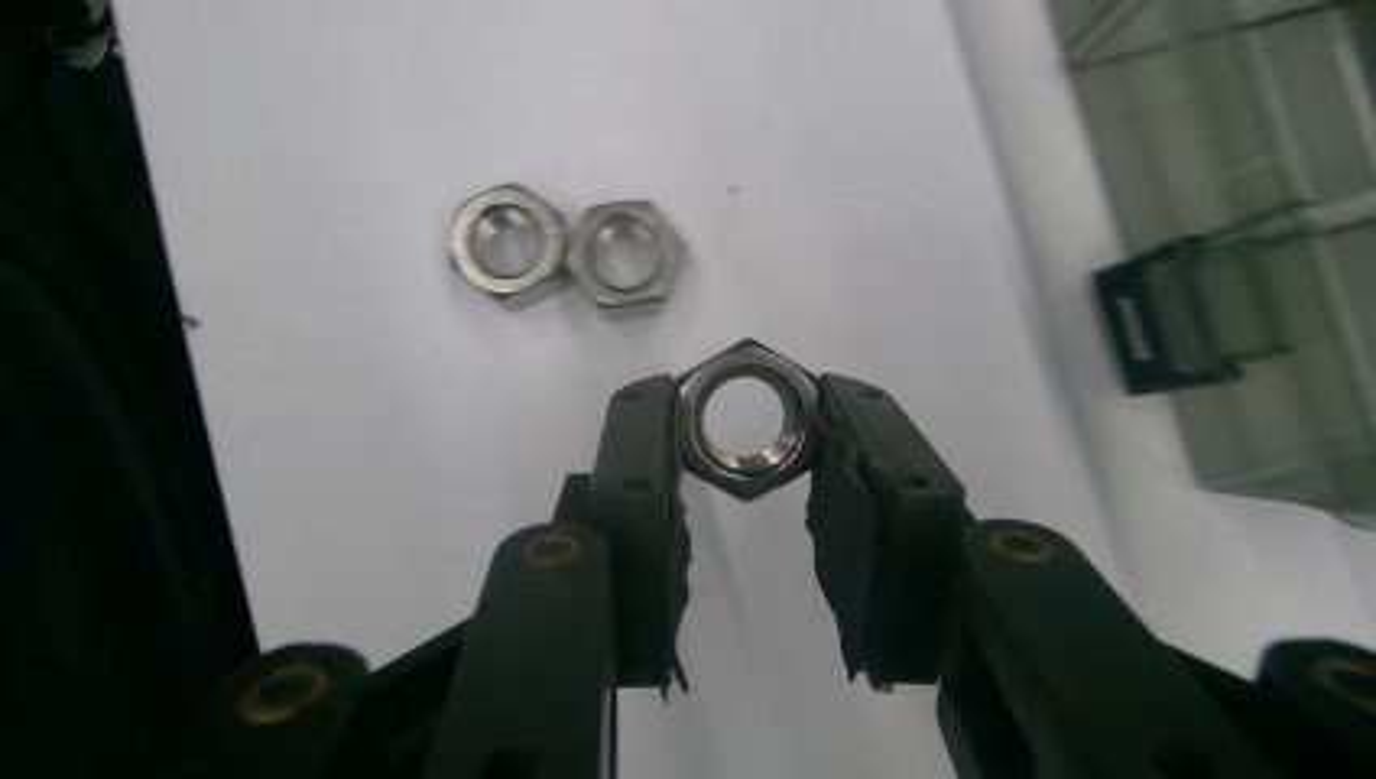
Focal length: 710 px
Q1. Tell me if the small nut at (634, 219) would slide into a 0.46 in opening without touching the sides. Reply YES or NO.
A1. NO

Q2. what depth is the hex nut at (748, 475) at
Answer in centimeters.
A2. 10.5 cm

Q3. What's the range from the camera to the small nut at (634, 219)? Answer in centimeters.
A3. 13.8 cm

